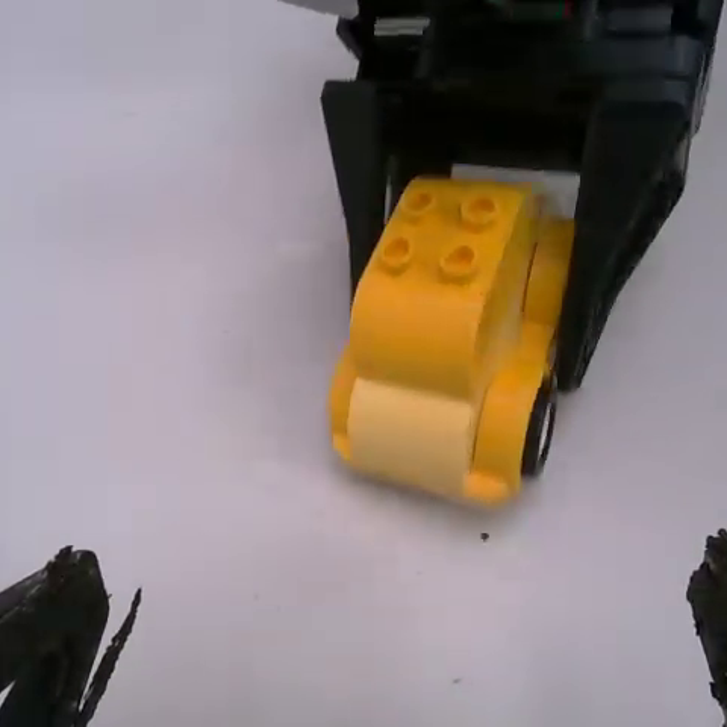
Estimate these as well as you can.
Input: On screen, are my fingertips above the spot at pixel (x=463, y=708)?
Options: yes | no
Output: yes
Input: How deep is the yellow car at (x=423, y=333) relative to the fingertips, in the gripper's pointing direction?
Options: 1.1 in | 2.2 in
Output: 2.2 in
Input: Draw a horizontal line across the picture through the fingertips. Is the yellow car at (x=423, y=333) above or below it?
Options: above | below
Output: above
